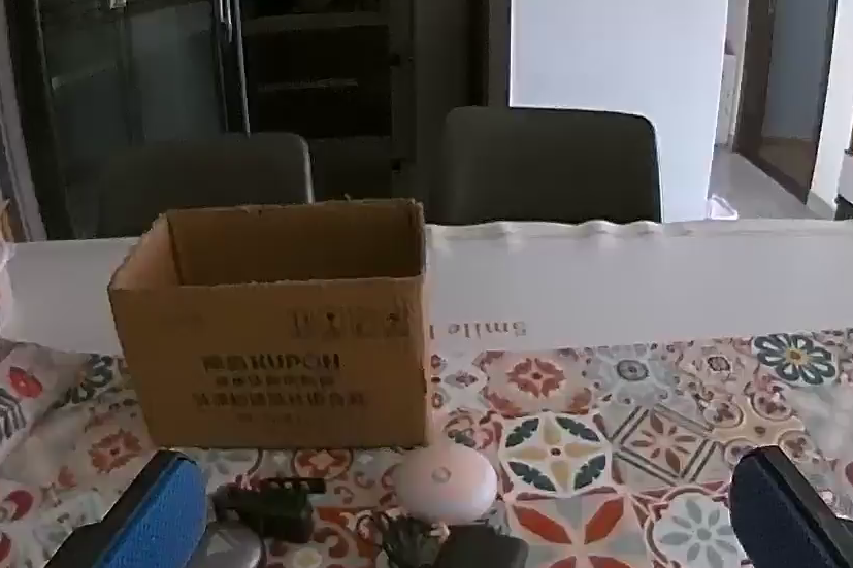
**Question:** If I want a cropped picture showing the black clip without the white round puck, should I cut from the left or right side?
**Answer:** right

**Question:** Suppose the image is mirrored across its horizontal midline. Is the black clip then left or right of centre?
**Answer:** left

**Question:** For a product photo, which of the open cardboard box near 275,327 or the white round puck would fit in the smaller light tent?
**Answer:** the white round puck

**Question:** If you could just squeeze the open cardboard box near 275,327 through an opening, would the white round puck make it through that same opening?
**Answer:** yes

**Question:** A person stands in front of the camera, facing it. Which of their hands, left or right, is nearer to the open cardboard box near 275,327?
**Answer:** right

